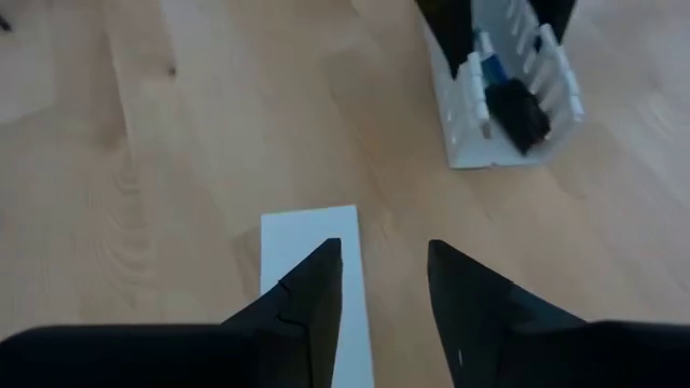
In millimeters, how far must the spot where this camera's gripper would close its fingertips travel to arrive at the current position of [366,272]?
68

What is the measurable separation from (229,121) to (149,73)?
0.076 m

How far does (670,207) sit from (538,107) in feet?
0.266

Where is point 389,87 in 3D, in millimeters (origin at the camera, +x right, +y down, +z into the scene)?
(26, -67, 216)

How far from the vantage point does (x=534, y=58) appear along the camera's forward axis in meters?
0.180

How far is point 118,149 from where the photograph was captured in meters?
0.217

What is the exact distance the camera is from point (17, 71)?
0.250 m

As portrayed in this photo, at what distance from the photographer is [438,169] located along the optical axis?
0.630 ft

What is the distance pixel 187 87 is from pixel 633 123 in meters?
0.270

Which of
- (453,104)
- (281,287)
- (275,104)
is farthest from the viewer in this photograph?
(275,104)

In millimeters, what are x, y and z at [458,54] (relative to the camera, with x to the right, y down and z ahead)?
(55, -70, 172)

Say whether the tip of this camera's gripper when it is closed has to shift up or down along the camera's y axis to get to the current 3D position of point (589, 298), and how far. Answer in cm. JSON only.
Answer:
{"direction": "down", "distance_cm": 2.9}

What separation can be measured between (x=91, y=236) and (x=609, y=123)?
0.980ft

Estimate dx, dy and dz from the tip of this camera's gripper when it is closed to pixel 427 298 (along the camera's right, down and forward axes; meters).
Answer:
(0.027, 0.030, 0.057)

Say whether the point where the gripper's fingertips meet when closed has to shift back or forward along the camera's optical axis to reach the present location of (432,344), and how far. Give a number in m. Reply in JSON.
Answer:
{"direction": "forward", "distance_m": 0.049}

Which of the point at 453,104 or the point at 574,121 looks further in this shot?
the point at 453,104

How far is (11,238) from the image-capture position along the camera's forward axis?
0.200m

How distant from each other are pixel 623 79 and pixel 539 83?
0.227 ft

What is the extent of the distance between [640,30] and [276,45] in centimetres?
23.2

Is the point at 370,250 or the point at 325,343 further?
the point at 370,250

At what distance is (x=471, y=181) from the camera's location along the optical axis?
0.615ft

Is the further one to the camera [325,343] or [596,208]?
[596,208]

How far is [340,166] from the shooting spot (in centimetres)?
19.8

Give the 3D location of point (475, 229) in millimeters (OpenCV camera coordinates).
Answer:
(65, 17, 177)

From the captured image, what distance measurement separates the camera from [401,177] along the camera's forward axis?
0.630 feet

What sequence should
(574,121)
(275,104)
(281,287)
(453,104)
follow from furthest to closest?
(275,104)
(453,104)
(574,121)
(281,287)

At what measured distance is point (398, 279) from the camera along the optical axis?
171 mm
